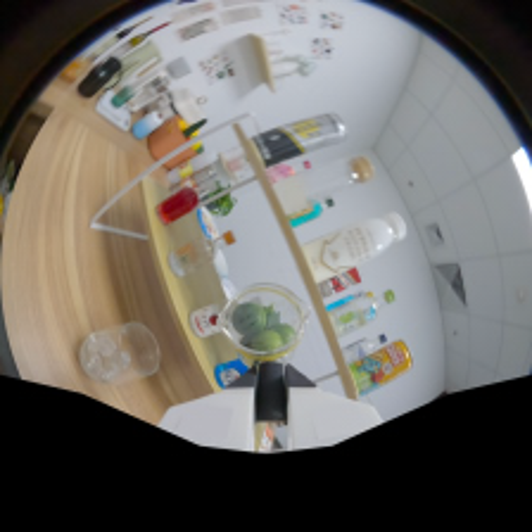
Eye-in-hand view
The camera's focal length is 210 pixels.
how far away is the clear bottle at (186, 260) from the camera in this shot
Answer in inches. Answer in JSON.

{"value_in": 10.3}

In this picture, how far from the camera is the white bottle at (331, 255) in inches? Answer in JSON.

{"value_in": 9.2}

